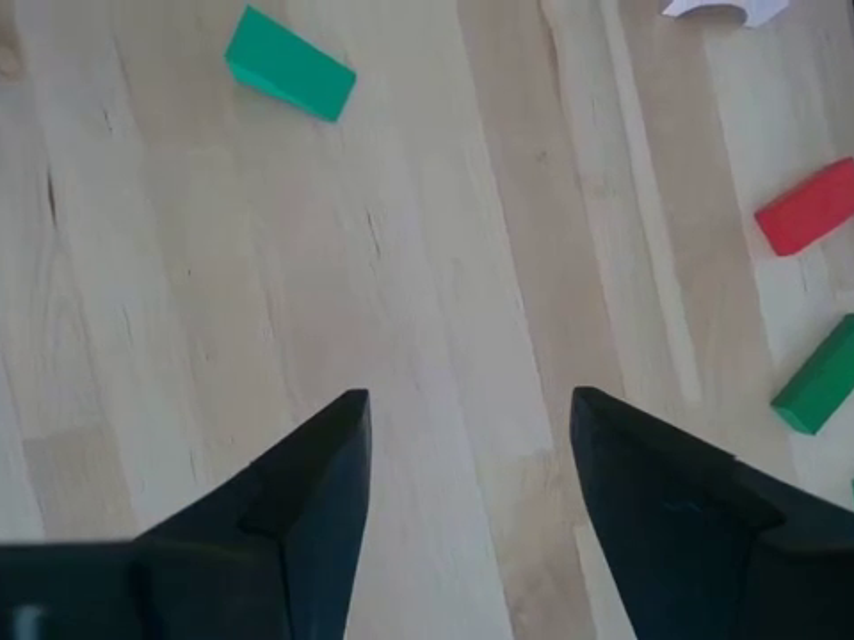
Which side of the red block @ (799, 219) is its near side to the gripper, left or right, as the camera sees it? Left.
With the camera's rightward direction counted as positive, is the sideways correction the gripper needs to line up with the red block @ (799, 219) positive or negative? Positive.
